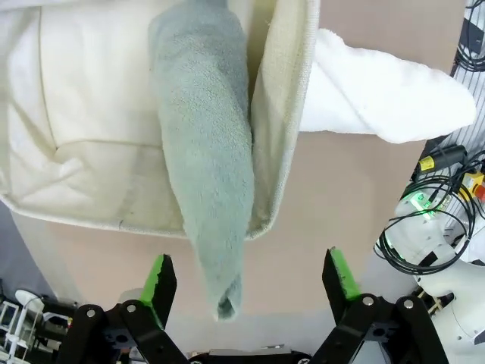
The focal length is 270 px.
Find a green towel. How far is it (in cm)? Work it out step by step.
Pixel: (198, 41)
Opposite edges: (165, 162), (251, 157)
Span in the image = √((251 − 165)² + (162 − 157)²) = 86 px
True span ≈ 6.2 cm
Distance = focal length × true span ÷ span in the image = 270 × 6.2 ÷ 86 = 19.5 cm
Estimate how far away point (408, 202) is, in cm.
59.9
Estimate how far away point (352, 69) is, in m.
0.22
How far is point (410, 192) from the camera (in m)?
0.58
